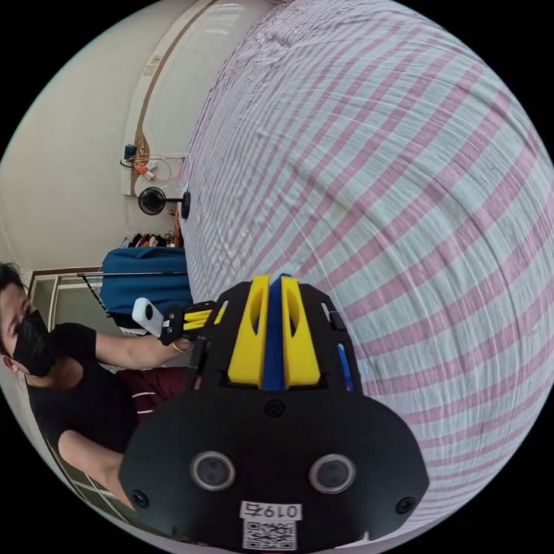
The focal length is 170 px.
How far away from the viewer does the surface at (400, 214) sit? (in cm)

Close to 11.1 cm.

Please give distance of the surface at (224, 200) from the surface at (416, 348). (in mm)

~520 mm

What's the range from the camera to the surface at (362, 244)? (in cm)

It's roughly 14.4 cm from the lens.

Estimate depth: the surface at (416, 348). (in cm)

9.9 cm from the camera.

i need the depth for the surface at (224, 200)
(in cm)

The camera is 44.5 cm from the surface at (224, 200).

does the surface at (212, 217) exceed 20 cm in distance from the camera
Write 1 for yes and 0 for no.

1

